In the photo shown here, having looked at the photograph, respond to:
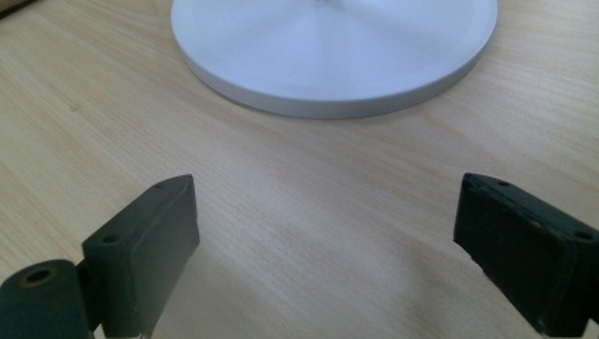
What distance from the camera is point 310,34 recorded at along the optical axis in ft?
0.573

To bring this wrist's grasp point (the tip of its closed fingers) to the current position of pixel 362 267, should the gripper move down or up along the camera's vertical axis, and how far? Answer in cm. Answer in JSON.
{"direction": "down", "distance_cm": 2.8}

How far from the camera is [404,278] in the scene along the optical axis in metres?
0.110

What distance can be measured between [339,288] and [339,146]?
64 mm

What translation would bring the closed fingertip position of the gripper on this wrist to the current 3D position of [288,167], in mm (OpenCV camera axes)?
(-13, -10, 26)

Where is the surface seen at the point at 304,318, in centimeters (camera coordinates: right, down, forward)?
(0.2, 5.1, 10.5)

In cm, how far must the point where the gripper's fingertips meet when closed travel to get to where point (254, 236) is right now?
3.3

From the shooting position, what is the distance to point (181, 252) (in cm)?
8.3

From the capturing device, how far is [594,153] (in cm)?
13.3

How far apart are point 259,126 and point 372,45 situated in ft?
0.250

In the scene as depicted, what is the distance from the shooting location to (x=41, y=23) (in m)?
0.215

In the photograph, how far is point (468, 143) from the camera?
14.0 centimetres

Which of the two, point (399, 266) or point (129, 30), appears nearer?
point (399, 266)

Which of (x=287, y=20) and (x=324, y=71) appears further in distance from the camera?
(x=287, y=20)

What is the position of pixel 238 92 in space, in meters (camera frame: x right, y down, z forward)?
(-0.031, -0.040, 0.156)

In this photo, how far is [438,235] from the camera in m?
0.118

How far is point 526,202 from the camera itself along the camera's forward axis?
7.3 cm

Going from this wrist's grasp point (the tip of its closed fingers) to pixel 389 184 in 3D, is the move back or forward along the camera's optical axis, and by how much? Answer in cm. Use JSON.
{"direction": "forward", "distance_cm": 1.9}

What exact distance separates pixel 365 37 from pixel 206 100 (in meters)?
0.094

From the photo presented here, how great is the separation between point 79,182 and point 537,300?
17.1 cm

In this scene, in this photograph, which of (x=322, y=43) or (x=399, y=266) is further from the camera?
(x=322, y=43)

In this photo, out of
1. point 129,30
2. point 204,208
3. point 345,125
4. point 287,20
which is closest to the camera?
point 204,208

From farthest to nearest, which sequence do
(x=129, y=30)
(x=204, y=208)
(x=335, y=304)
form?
(x=129, y=30)
(x=204, y=208)
(x=335, y=304)

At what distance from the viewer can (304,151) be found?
0.143m

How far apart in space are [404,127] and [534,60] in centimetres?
9.1

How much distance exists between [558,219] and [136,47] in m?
0.223

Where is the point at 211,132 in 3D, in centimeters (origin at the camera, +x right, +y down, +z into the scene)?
(-4.3, -1.9, 15.2)
